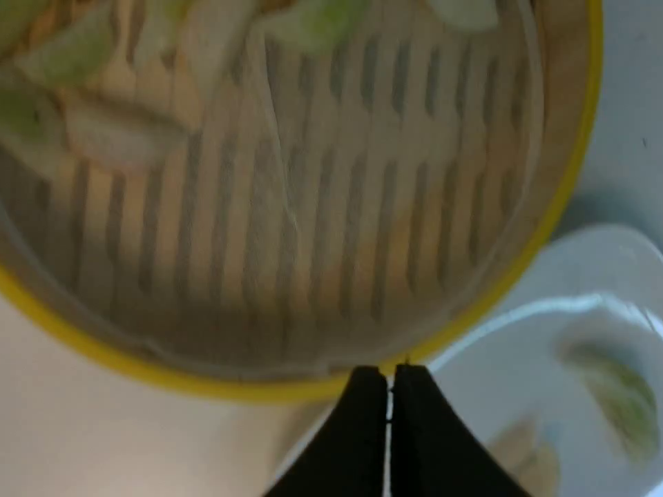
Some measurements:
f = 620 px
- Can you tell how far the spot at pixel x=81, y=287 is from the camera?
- 9.9 in
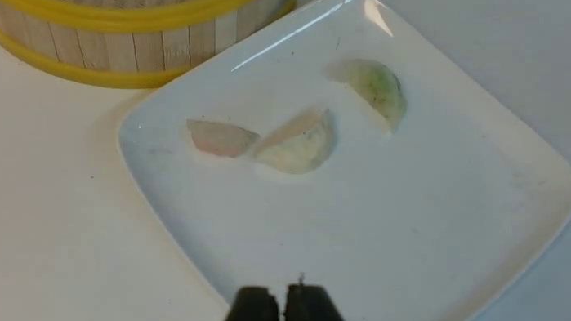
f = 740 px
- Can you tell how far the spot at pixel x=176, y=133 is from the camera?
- 19.4 in
